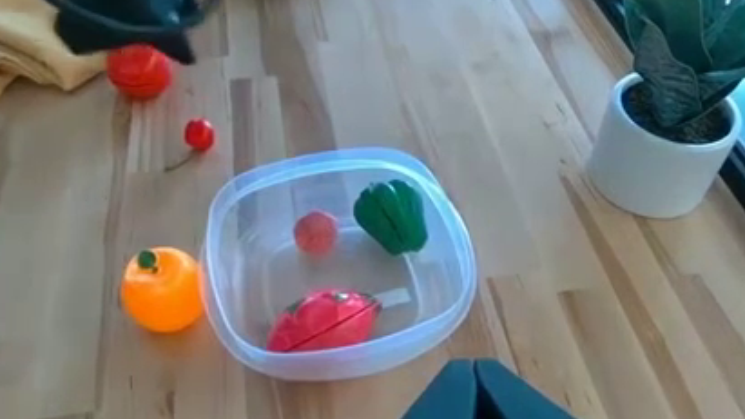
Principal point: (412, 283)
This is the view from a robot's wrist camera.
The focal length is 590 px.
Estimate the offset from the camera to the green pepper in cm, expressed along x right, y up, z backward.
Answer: [-2.0, 5.5, -41.4]
